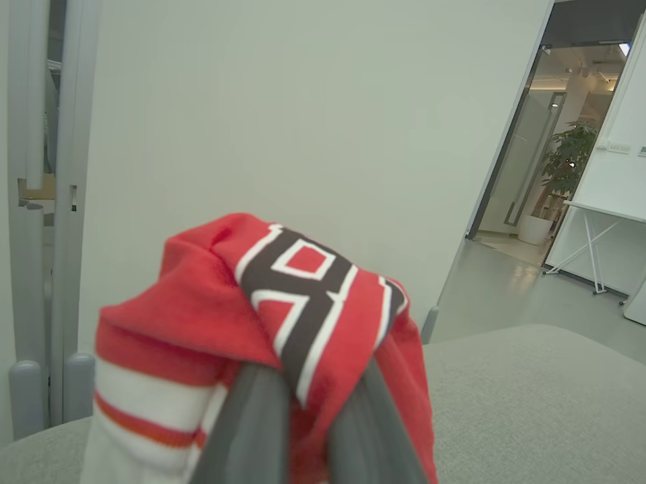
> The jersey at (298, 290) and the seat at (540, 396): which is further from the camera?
the seat
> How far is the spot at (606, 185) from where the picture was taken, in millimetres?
about 3001 millimetres
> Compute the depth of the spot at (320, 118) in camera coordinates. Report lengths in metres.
about 0.590 metres
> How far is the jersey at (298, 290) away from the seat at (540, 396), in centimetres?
about 53.2 centimetres
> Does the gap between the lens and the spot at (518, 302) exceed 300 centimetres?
nope
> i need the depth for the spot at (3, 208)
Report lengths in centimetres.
about 36.8 centimetres
